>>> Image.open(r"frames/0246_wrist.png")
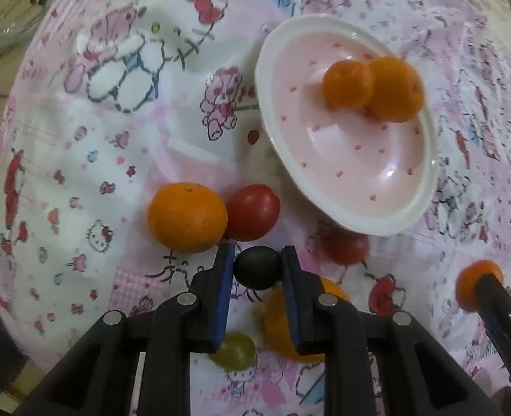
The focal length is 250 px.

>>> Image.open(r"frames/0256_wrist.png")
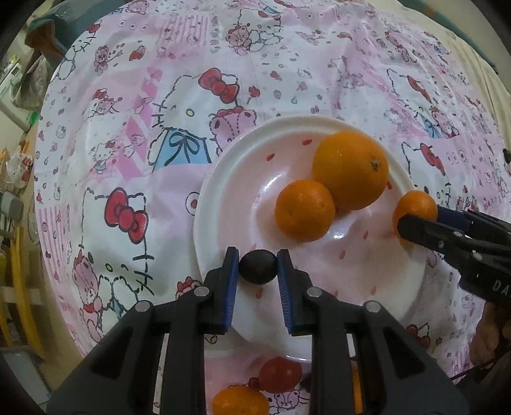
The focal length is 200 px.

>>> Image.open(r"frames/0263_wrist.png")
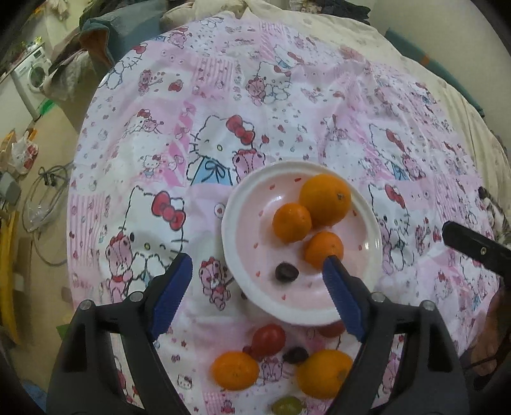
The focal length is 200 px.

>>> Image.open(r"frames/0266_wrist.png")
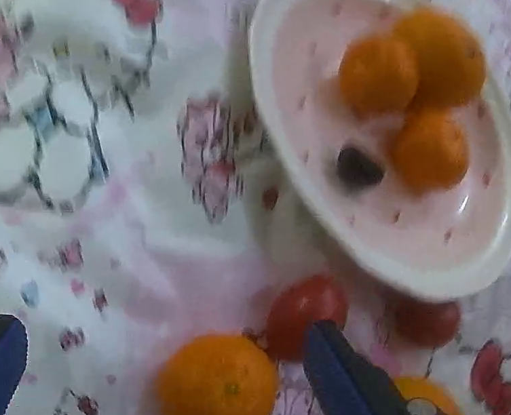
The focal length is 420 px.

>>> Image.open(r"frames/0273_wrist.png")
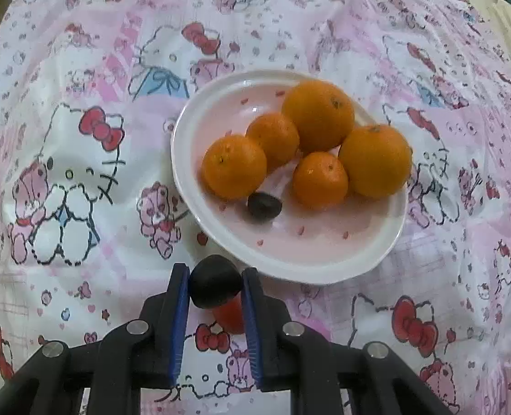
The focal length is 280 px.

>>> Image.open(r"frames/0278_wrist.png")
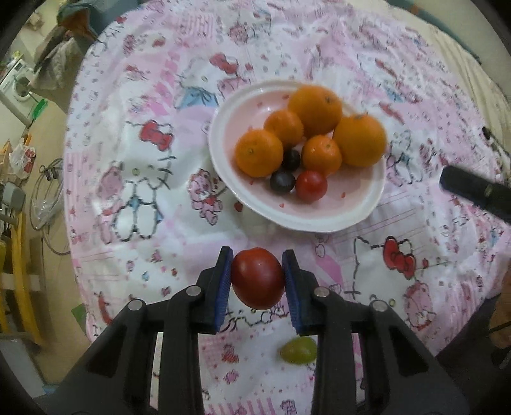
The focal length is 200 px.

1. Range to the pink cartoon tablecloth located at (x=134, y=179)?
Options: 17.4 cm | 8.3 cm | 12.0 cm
17.4 cm
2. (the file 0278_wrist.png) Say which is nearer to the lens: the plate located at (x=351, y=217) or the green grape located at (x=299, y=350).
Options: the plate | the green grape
the green grape
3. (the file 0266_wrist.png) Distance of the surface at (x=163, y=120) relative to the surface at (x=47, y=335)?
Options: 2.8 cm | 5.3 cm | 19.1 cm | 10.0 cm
10.0 cm
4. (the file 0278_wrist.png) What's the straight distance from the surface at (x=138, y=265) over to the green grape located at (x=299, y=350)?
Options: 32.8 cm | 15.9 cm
15.9 cm
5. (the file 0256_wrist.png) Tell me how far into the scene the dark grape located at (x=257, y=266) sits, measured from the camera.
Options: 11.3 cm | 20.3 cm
11.3 cm
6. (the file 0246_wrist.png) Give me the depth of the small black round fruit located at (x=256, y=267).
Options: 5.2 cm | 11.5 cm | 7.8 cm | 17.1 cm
11.5 cm
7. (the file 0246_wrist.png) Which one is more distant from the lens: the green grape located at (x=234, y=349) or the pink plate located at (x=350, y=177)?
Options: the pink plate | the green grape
the pink plate
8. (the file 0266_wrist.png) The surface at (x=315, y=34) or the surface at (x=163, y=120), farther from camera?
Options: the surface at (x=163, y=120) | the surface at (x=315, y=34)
the surface at (x=315, y=34)
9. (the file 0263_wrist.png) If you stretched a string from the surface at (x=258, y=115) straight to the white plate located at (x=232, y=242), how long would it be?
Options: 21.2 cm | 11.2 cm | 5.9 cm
21.2 cm
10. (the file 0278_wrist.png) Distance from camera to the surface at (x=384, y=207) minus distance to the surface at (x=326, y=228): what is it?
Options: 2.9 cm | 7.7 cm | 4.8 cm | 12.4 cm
2.9 cm
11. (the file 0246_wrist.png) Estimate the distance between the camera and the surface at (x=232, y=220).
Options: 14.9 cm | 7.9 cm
14.9 cm
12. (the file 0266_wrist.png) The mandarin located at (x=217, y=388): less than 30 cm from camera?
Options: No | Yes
Yes
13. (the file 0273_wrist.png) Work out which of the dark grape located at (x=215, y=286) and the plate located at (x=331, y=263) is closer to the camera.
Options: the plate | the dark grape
the dark grape
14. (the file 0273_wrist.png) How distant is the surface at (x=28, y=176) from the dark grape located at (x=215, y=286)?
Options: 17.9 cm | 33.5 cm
17.9 cm
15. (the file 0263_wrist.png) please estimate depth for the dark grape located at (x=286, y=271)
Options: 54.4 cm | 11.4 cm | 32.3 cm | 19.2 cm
19.2 cm
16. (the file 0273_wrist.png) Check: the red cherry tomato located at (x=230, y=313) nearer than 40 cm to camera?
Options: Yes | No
Yes
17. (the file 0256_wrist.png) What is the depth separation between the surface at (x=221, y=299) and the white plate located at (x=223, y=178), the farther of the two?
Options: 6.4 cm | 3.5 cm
6.4 cm
